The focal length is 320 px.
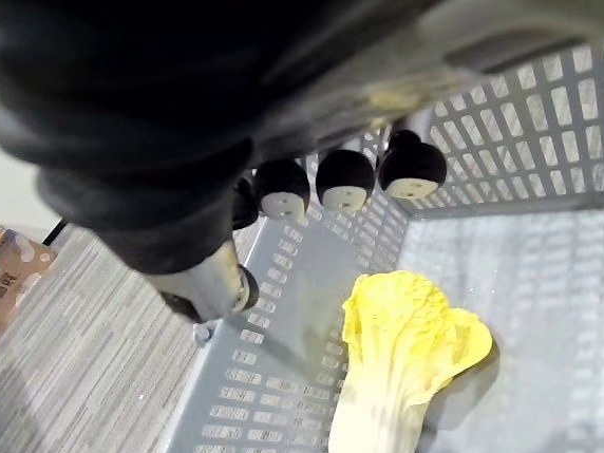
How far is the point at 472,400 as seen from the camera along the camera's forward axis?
9.97 inches

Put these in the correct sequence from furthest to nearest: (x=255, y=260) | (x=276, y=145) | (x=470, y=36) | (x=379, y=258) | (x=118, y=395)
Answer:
(x=118, y=395)
(x=379, y=258)
(x=255, y=260)
(x=276, y=145)
(x=470, y=36)

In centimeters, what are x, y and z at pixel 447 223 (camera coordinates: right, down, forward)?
(14.3, -0.3, 32.3)

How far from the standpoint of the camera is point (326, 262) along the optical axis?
0.870ft

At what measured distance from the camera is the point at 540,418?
0.217 metres

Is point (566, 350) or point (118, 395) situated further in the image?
point (118, 395)

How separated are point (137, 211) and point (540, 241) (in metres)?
0.308

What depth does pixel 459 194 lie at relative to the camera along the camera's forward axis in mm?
301

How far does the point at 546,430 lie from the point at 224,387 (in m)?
0.214

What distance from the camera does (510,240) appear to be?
281mm

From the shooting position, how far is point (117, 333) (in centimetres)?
110.9

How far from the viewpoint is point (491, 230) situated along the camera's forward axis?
29.3cm

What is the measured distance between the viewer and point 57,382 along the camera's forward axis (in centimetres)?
110.7

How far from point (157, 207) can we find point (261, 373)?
0.186 metres

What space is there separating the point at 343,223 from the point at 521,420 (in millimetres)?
189

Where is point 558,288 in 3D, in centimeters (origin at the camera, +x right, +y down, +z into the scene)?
(19.3, 4.7, 24.9)

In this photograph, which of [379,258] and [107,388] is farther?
[107,388]

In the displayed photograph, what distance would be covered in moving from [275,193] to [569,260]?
26.1 centimetres

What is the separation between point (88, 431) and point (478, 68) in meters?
1.261

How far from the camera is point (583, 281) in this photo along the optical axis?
24.3 centimetres

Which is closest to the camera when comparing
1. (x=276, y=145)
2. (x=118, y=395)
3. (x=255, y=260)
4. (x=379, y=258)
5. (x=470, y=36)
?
(x=470, y=36)

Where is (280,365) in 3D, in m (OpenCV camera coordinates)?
(-0.016, 0.100, 0.226)

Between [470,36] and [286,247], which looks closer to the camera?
[470,36]
